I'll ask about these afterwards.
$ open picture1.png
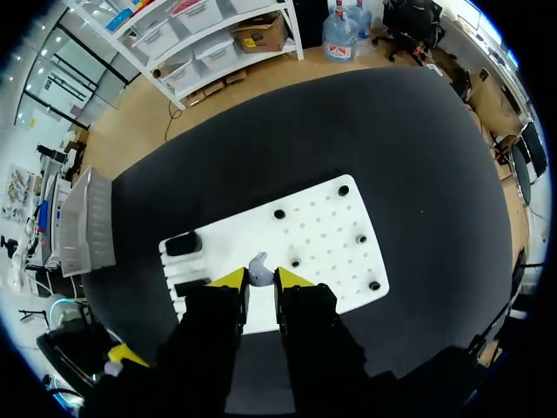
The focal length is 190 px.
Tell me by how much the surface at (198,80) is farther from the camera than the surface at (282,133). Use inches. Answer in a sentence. Taking the surface at (282,133) as the reference, the surface at (198,80) is farther away by 36.8 in.
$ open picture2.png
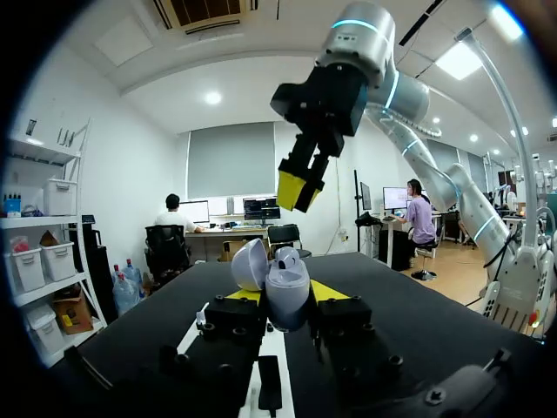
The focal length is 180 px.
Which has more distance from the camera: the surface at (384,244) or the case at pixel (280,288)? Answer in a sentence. Of the case at pixel (280,288) and the surface at (384,244), the one with the larger depth is the surface at (384,244).
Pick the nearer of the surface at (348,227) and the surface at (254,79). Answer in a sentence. In the comparison between the surface at (348,227) and the surface at (254,79), the closer to the camera is the surface at (254,79).
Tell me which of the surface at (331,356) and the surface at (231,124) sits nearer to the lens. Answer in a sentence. Between the surface at (331,356) and the surface at (231,124), the one that comes first in depth is the surface at (331,356).
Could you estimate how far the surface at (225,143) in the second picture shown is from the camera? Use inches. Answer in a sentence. From where the picture was taken, the surface at (225,143) in the second picture shown is about 113.3 in away.
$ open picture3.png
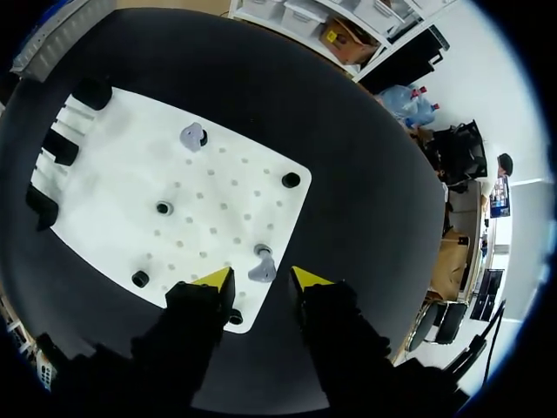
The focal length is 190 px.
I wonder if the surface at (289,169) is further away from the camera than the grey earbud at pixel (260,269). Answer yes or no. yes
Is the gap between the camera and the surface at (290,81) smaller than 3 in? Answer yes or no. no
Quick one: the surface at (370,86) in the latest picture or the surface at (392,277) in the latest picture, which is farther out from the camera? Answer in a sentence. Of the surface at (392,277) in the latest picture and the surface at (370,86) in the latest picture, the one with the larger depth is the surface at (370,86) in the latest picture.
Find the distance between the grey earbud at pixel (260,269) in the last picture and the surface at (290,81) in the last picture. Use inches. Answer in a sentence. A string stretched from the grey earbud at pixel (260,269) in the last picture to the surface at (290,81) in the last picture would measure 7.4 in.
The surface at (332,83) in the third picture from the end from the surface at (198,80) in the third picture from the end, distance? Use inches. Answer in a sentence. A straight line from the surface at (332,83) in the third picture from the end to the surface at (198,80) in the third picture from the end would be 55.2 in long.
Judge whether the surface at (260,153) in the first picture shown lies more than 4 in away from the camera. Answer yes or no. yes
